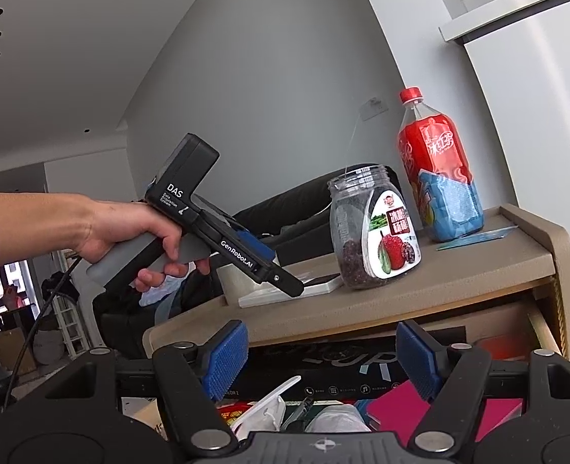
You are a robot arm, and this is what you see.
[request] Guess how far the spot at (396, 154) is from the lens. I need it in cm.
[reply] 179.0 centimeters.
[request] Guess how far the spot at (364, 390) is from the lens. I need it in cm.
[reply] 31.2 centimeters.
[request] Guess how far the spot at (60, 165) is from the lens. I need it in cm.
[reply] 411.5 centimeters.
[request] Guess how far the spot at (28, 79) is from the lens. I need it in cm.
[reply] 263.3 centimeters.
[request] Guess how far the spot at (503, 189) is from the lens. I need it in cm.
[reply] 100.9 centimeters.
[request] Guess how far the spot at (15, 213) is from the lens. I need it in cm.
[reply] 31.5 centimeters.
